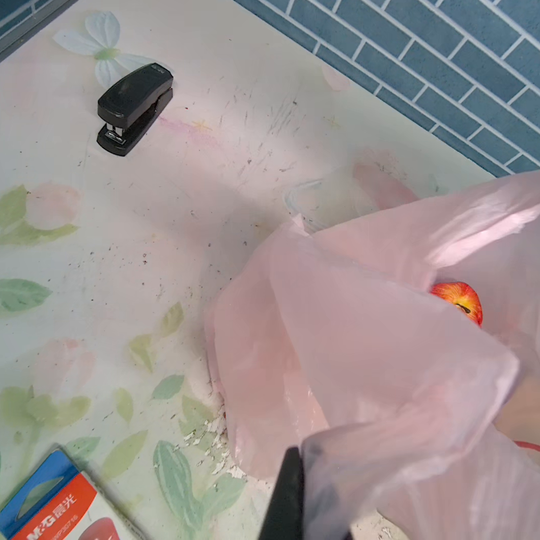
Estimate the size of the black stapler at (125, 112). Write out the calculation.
Real size: about 10.3 cm
Edges: (100, 145), (160, 66)
Size in pixels = sqrt((160 - 100)^2 + (145 - 66)^2) = 99 px
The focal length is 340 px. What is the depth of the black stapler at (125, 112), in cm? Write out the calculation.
Depth = focal length * real size / size in pixels = 340 * 10.3 / 99 = 35.4 cm
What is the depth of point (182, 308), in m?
0.314
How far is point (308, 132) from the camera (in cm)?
47.9
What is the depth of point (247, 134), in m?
0.431
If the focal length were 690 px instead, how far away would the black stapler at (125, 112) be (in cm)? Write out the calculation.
Depth = focal length * real size / size in pixels = 690 * 10.3 / 99 = 71.8 cm
